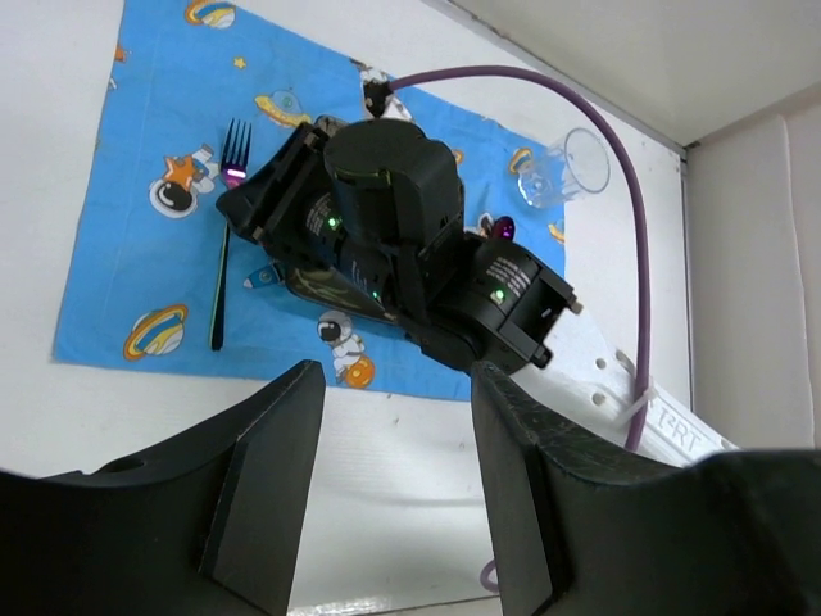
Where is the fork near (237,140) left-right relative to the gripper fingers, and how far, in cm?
15.7 left
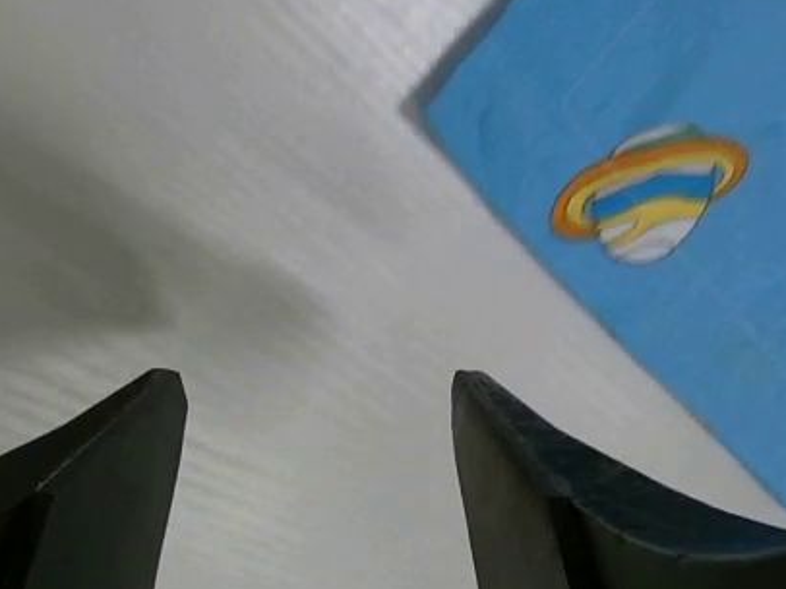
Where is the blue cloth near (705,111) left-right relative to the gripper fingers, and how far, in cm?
9.6 right
